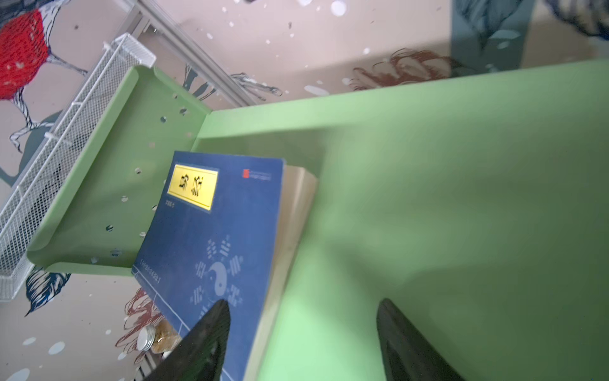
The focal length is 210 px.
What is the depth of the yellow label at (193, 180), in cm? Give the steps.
Physical size: about 3.0 cm
Opposite edges: (188, 202), (196, 168)
Size in the image = sqrt((196 - 188)^2 + (202 - 168)^2) = 35 px
Depth = focal length * physical size / size in the image = 210 * 3.0 / 35 = 18.0 cm
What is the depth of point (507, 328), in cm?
8.0
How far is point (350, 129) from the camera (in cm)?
14.9
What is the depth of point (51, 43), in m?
0.388
